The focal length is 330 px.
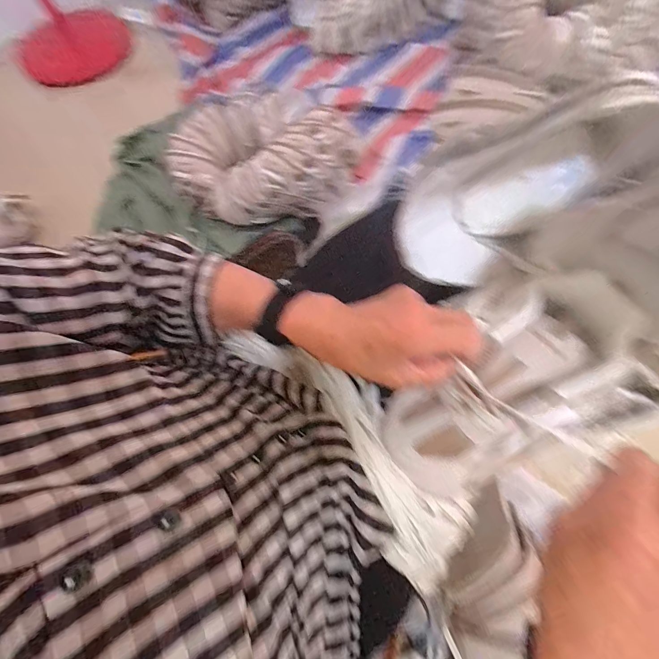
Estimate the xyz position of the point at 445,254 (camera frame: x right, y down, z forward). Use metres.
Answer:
(0.113, -0.073, 0.318)

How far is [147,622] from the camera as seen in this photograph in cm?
15.5

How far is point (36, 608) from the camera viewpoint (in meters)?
0.130

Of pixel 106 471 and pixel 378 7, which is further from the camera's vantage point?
pixel 378 7

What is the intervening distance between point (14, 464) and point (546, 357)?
1.179 ft

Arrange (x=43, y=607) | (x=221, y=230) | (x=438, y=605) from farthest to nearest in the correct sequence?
(x=221, y=230)
(x=438, y=605)
(x=43, y=607)

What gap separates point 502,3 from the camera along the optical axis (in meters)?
0.909

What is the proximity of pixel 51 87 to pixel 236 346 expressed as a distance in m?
2.287

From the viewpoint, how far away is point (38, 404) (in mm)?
190

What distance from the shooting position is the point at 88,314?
0.815 feet

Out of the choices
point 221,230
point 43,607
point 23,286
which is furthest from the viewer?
point 221,230

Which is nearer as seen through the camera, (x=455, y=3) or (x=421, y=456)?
(x=421, y=456)

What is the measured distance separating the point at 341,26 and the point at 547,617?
5.039 feet

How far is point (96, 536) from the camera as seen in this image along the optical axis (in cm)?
15.4

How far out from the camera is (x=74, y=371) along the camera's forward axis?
0.208 metres

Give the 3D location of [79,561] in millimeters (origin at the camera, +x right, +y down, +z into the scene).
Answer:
(-112, 103, 145)

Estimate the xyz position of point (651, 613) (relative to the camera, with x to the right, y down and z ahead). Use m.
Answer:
(0.154, 0.136, 0.156)

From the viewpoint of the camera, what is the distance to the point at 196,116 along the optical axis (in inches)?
35.88

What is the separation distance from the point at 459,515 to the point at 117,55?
2.058 m

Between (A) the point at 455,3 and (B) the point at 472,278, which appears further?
(A) the point at 455,3

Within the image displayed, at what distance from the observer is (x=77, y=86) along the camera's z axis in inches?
64.41

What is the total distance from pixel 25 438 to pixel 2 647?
9.2 centimetres

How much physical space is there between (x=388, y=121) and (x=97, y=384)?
129.3 centimetres
